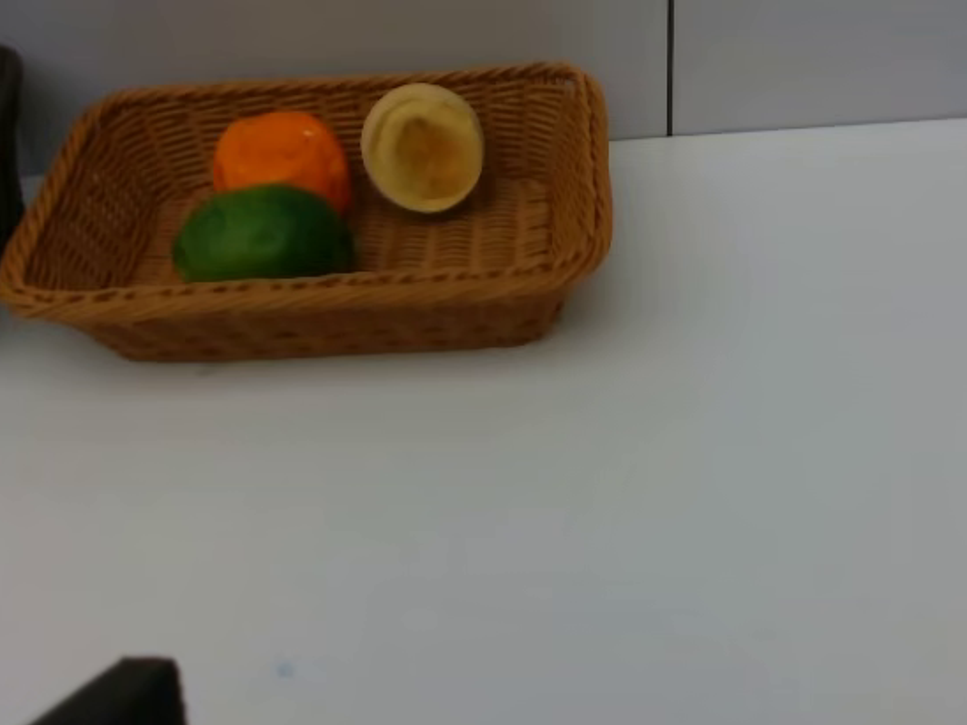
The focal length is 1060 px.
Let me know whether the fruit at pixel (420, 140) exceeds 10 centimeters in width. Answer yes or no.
no
